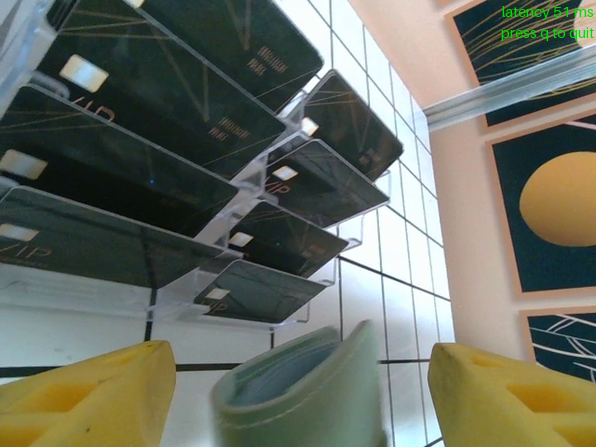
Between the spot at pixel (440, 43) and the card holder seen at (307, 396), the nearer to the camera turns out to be the card holder seen at (307, 396).
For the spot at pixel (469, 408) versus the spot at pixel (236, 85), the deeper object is the spot at pixel (236, 85).
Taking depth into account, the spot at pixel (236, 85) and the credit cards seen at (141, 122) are 3.8 centimeters apart.
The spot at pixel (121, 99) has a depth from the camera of 12.7 centimeters.
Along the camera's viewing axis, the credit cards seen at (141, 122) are 13.6 centimeters out.
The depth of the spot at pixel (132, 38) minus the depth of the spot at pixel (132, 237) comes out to -3.4 centimeters.
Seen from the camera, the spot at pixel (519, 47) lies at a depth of 68.0 centimeters.
